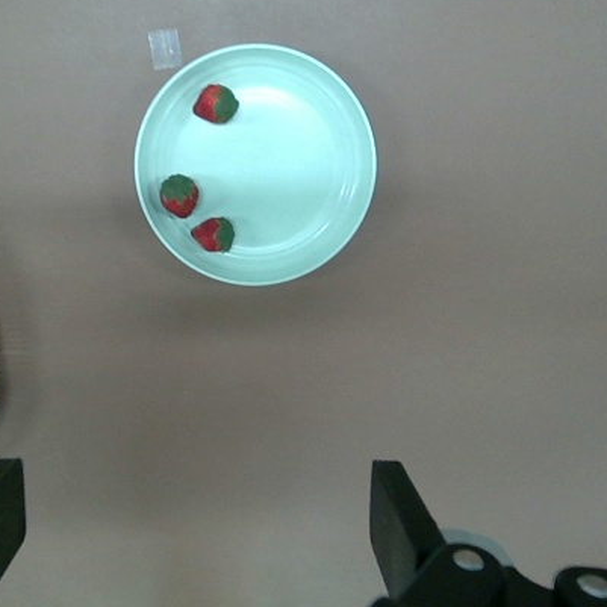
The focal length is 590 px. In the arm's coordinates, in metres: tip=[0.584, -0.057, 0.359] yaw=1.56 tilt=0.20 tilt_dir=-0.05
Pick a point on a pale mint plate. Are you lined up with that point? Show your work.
Pale mint plate: at (286, 168)
Going straight down, the gripper lands at: (226, 205)
Offset right in the image ≈ 0.052 m
Offset up in the image ≈ 0.031 m
Image right, in the arm's axes = (cos(yaw), sin(yaw)) = (cos(1.56), sin(1.56)) = (0.011, 1.000)
Image up, in the arm's axes = (-sin(yaw), cos(yaw)) = (-1.000, 0.011)
Move = offset right × image right + offset up × image up = 0.052 × (0.011, 1.000) + 0.031 × (-1.000, 0.011) = (-0.030, 0.052) m
Target = tip + move = (0.584, -0.057) + (-0.030, 0.052) = (0.554, -0.005) m
Distance to move = √((-0.030)² + 0.052²) = 0.060 m
Lined up (within 0.02 m)? 0.060 ≥ 0.02, so no
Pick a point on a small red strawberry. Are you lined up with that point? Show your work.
Small red strawberry: at (217, 103)
Going straight down, the gripper lands at: (226, 205)
Offset right in the image ≈ -0.005 m
Offset up in the image ≈ 0.086 m
Image right, in the arm's axes = (cos(yaw), sin(yaw)) = (cos(1.56), sin(1.56)) = (0.011, 1.000)
Image up, in the arm's axes = (-sin(yaw), cos(yaw)) = (-1.000, 0.011)
Move = offset right × image right + offset up × image up = -0.005 × (0.011, 1.000) + 0.086 × (-1.000, 0.011) = (-0.086, -0.004) m
Target = tip + move = (0.584, -0.057) + (-0.086, -0.004) = (0.498, -0.061) m
Distance to move = √((-0.086)² + (-0.004)²) = 0.086 m
Lined up (within 0.02 m)? 0.086 ≥ 0.02, so no
